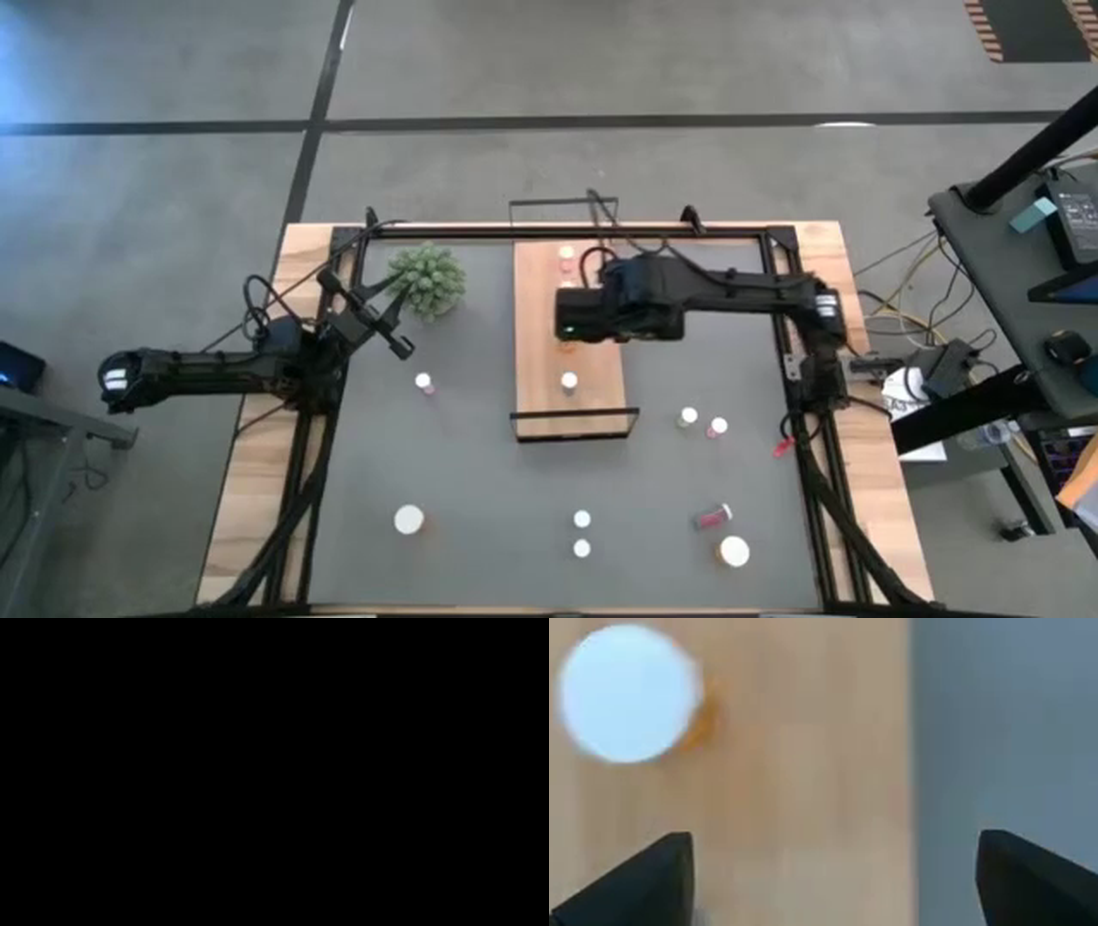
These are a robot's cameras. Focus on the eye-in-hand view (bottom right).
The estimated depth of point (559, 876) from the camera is 0.268 metres.
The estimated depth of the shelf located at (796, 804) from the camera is 0.267 metres.
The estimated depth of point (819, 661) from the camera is 0.264 metres.
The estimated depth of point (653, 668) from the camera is 0.201 metres.
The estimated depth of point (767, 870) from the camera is 0.268 metres.
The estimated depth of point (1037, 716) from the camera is 0.311 metres.
